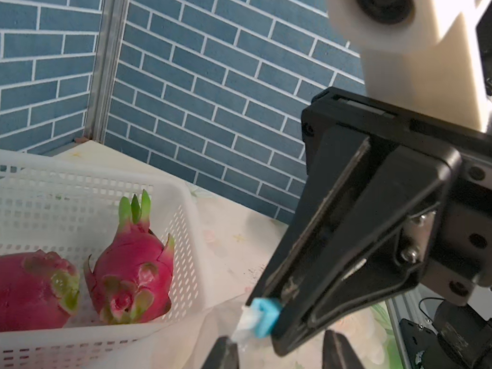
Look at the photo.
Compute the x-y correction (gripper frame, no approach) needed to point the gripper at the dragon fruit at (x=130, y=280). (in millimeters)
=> Left by 156 millimeters / down by 169 millimeters.
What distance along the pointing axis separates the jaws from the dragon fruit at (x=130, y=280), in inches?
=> About 7.1 inches.
